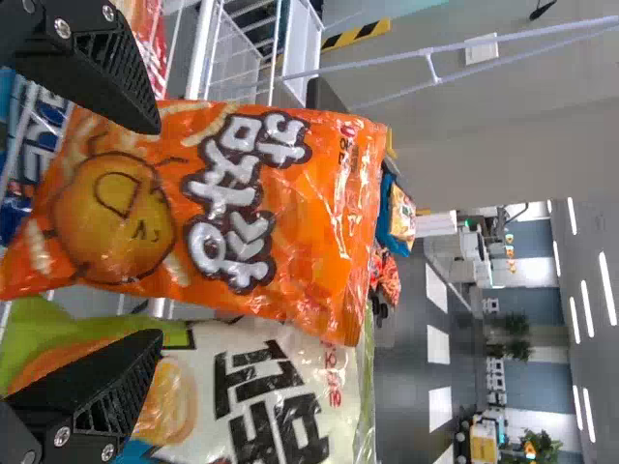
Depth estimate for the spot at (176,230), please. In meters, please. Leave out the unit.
0.217
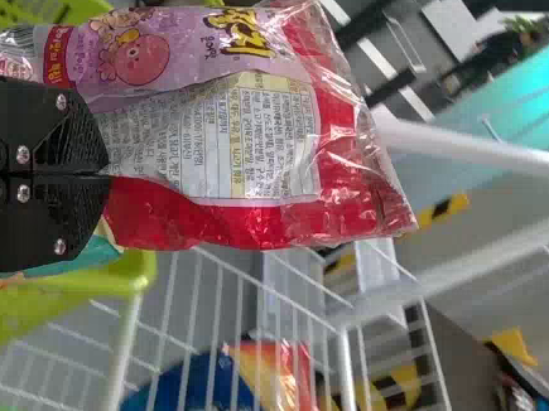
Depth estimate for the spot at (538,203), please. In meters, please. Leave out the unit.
1.718
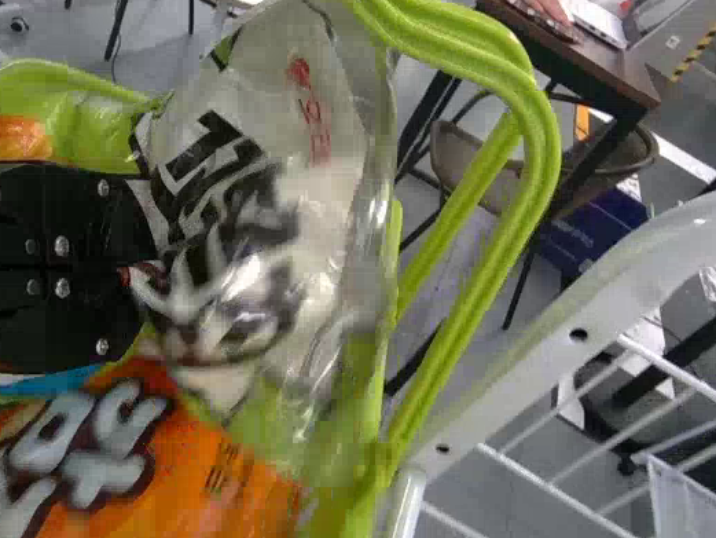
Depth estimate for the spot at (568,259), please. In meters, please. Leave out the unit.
2.379
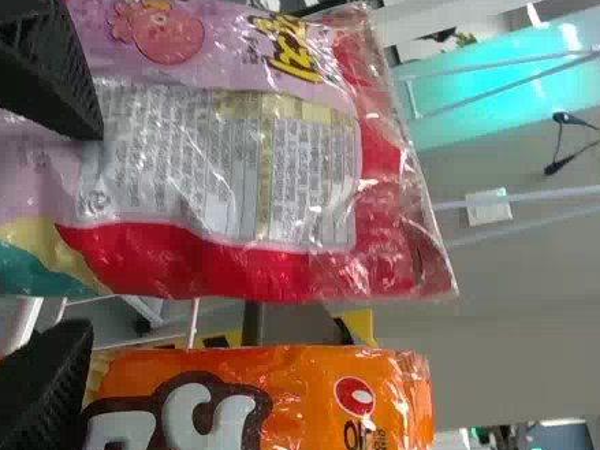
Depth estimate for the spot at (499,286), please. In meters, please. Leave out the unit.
1.372
